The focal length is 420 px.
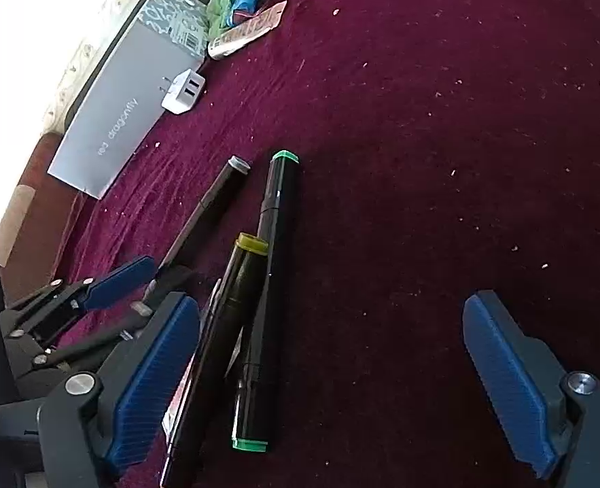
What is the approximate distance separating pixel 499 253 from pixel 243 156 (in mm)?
192

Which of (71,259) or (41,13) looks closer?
(71,259)

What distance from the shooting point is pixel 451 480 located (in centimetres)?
9.9

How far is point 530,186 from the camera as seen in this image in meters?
0.11

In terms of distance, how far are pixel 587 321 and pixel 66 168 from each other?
0.61 metres

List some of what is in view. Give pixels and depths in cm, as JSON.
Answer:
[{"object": "green-capped marker", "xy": [268, 288], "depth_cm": 17.6}, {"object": "yellow-capped marker", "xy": [213, 356], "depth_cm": 17.3}]

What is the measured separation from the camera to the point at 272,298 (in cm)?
17.6

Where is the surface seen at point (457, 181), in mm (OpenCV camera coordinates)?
(54, -21, 136)

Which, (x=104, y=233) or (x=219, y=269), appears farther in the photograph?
(x=104, y=233)

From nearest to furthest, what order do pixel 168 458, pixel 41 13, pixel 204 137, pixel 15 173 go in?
pixel 168 458 → pixel 204 137 → pixel 41 13 → pixel 15 173

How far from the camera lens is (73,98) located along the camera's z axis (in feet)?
5.51

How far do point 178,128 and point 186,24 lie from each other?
0.15m

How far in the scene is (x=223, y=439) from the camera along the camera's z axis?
17.9 centimetres

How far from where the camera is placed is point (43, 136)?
175.3 centimetres

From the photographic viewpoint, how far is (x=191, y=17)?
47.5 centimetres

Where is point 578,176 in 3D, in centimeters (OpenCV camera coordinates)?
(8.1, -1.7, 10.1)

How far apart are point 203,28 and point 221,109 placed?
0.748 feet

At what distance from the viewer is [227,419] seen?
0.18 meters
